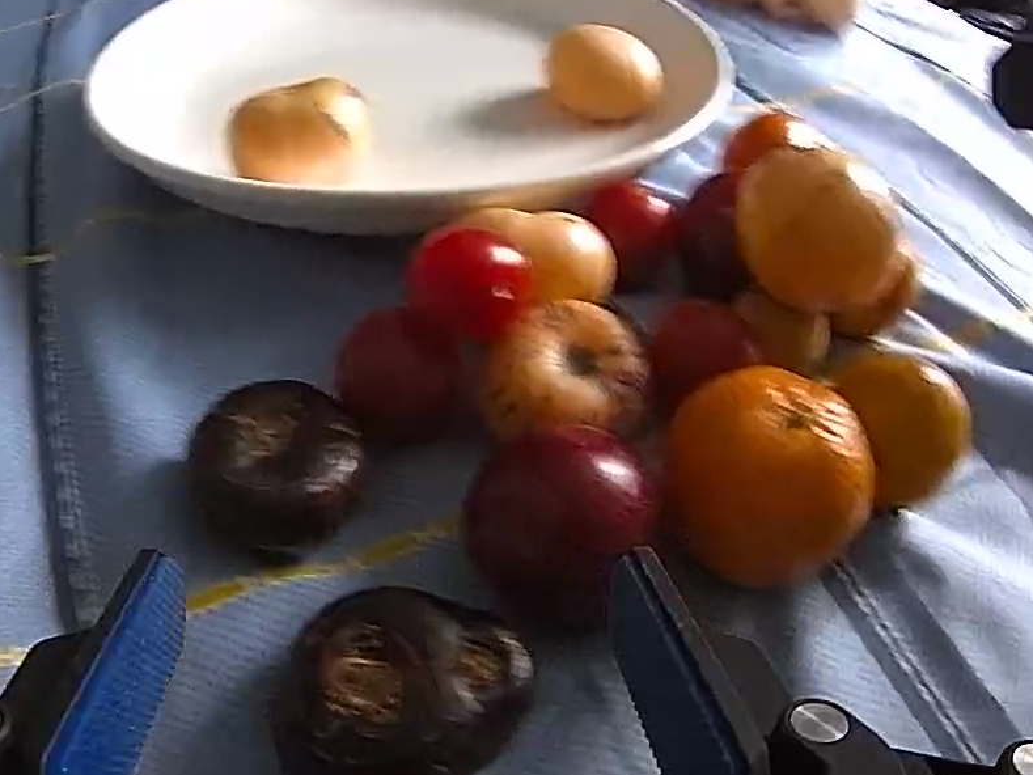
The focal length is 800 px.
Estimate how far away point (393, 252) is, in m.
0.25
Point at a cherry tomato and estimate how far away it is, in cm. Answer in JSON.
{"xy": [471, 283], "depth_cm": 17.5}
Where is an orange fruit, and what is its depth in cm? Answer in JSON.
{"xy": [770, 471], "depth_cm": 14.0}
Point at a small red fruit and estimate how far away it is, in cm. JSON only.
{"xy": [398, 365], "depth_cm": 18.2}
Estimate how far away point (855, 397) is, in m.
0.17
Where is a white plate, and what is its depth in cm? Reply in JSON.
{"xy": [443, 34], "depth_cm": 37.1}
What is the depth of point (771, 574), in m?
0.15
